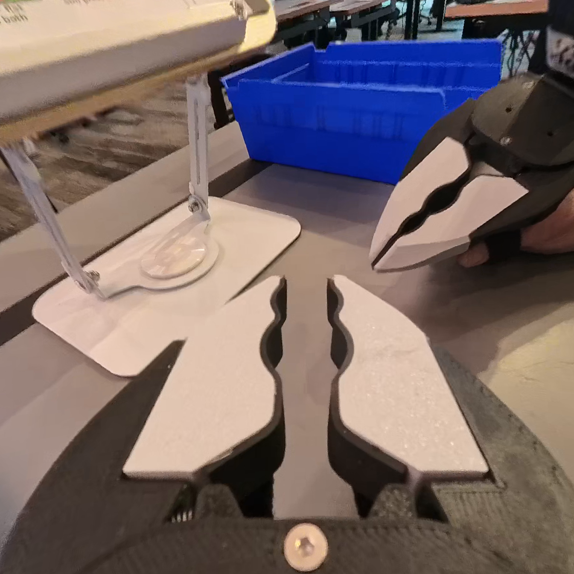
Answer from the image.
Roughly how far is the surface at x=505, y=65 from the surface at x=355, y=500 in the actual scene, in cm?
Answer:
Looks like 339.8 cm.
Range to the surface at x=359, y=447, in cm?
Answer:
Its depth is about 6.4 cm.
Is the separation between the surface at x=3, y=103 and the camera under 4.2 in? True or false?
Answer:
false
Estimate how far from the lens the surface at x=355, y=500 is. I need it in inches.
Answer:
That's 6.6 in.
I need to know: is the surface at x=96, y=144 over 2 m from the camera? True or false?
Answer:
true
